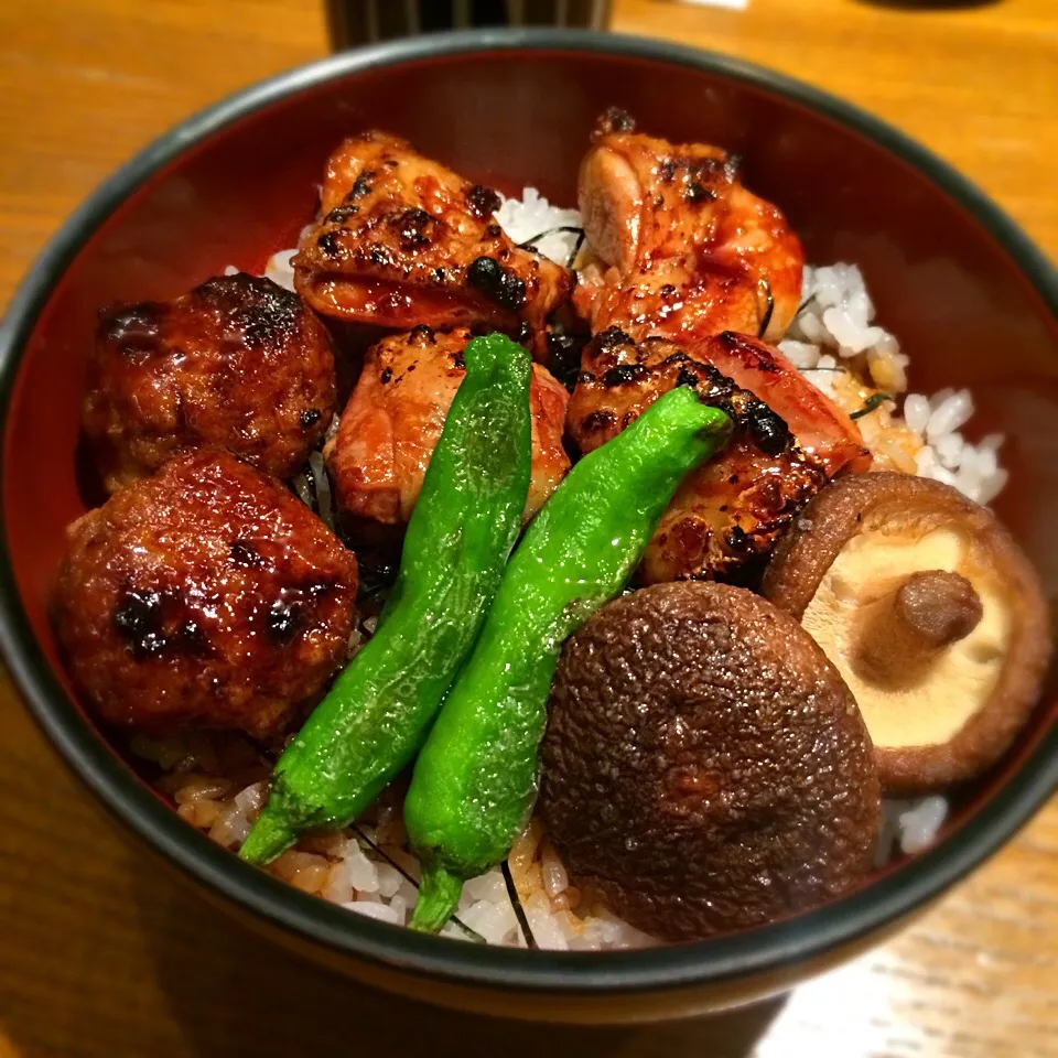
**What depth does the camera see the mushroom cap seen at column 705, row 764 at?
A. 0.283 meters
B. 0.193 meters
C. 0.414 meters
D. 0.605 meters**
B

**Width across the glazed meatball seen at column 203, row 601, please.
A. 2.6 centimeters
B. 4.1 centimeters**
B

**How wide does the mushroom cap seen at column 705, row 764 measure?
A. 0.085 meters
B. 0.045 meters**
B

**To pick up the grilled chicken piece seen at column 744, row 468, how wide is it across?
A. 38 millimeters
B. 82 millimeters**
A

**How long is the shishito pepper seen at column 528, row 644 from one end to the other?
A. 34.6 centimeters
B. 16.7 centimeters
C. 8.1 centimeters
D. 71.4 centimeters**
C

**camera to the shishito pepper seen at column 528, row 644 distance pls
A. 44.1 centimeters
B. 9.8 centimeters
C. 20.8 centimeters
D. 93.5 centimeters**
C

